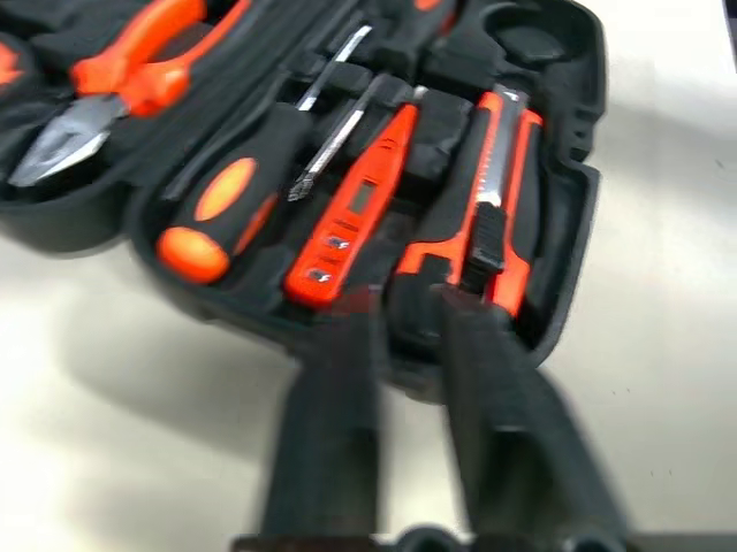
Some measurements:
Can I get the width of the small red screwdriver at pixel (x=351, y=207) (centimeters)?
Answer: around 1.8 centimeters
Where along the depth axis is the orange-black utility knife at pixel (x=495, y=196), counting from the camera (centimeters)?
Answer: around 15.1 centimeters
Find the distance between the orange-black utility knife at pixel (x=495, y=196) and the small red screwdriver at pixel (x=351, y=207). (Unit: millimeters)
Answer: around 48 millimeters
